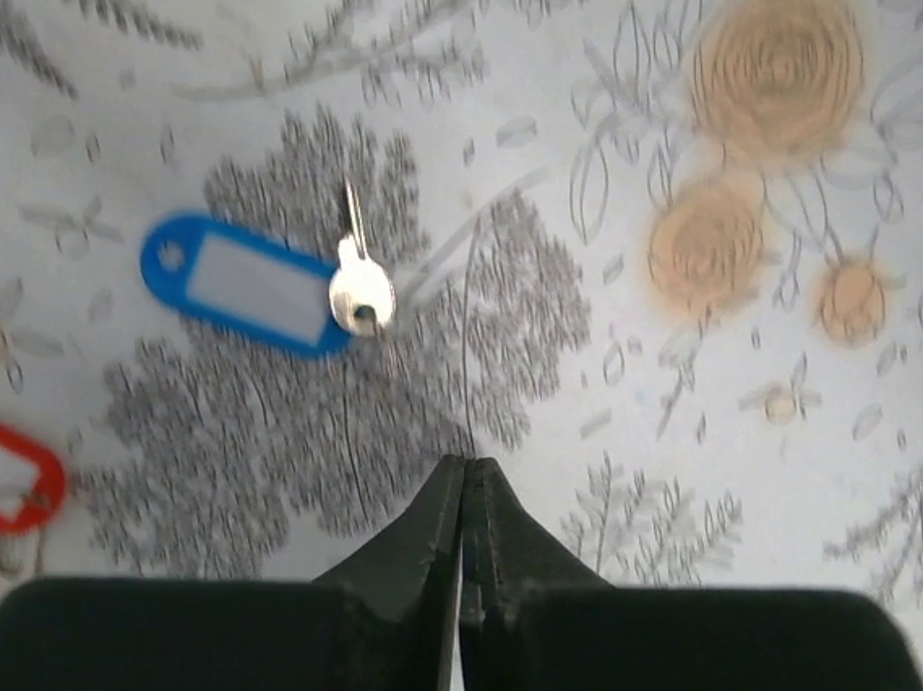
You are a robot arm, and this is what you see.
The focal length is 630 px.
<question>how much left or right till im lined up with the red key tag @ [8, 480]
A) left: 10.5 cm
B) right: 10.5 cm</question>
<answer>A</answer>
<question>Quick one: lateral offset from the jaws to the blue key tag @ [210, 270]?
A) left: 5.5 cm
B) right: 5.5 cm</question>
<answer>A</answer>
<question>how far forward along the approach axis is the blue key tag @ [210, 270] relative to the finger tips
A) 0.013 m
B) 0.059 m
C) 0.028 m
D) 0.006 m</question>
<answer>C</answer>
